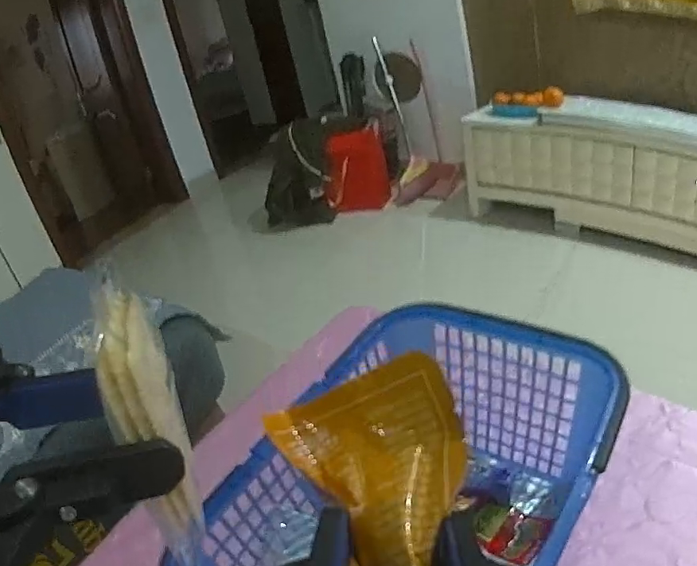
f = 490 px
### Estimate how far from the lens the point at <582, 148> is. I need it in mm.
1255 millimetres.

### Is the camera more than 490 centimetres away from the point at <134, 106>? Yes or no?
No.

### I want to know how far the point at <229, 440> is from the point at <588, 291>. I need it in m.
1.043 metres.

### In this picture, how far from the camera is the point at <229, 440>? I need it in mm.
433 millimetres.

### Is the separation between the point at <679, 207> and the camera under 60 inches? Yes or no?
Yes.

